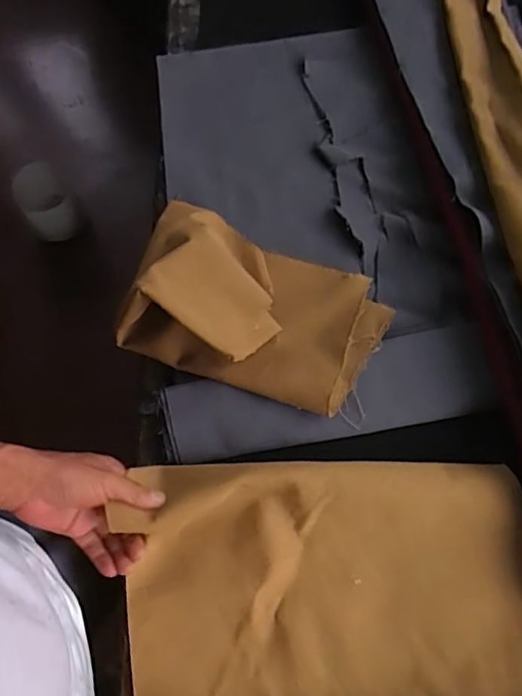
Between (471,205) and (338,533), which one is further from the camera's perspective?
(471,205)

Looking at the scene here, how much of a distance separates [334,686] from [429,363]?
1.033 feet

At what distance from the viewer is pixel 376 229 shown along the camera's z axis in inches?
25.89

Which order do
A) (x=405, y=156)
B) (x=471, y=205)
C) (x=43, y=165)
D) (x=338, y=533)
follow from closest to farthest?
(x=338, y=533)
(x=471, y=205)
(x=405, y=156)
(x=43, y=165)

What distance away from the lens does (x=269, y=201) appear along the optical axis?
2.240 feet

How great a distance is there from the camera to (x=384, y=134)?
2.321ft

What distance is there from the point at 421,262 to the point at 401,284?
0.03m

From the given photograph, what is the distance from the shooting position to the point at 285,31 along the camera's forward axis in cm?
77.6

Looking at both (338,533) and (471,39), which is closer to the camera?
(338,533)

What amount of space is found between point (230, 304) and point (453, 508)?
284 mm

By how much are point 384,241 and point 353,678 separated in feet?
1.44

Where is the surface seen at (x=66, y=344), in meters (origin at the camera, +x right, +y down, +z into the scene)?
(-0.734, -0.007, 2.133)

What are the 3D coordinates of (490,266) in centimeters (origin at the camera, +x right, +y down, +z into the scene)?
(22.6, -7.8, 59.4)

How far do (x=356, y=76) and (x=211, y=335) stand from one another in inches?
16.30

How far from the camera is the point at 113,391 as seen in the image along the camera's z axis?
215.6 centimetres

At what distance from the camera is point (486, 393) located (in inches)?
22.16

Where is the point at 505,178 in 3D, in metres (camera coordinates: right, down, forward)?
(0.247, -0.169, 0.619)

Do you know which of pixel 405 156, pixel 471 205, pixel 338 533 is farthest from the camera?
pixel 405 156

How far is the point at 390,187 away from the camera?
2.220ft

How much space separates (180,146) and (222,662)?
0.55m

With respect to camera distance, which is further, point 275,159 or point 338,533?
point 275,159

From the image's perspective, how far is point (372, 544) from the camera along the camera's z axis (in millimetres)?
531

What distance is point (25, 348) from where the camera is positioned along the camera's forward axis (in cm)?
193.9
